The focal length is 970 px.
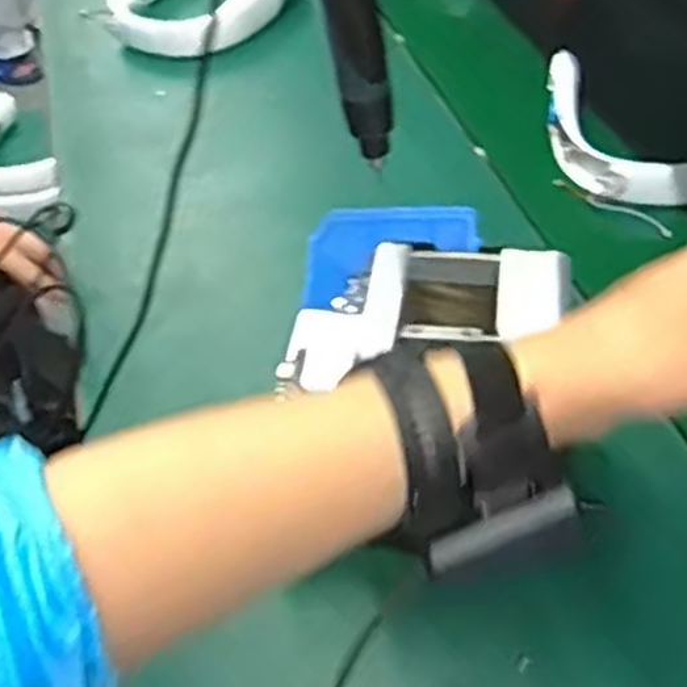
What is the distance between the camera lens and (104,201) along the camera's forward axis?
0.879 meters

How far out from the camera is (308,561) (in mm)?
401

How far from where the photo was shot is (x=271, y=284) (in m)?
0.829

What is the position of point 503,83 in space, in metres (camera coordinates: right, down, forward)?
(0.221, -0.357, 1.282)

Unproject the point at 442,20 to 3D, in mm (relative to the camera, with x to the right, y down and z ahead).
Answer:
(136, -444, 1273)

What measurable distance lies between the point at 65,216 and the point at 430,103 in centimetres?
40.9

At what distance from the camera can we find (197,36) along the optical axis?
3.720ft

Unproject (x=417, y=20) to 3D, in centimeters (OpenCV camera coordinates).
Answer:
(10.2, -44.5, 127.9)

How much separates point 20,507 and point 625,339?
0.250 m

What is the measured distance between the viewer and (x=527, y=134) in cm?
128.5

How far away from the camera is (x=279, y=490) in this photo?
385mm

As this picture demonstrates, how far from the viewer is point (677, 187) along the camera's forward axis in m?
0.855

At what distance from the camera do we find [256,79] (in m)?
1.107

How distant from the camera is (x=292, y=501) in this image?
38.5 cm

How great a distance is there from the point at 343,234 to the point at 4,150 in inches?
35.73

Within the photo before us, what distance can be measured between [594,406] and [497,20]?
0.971m
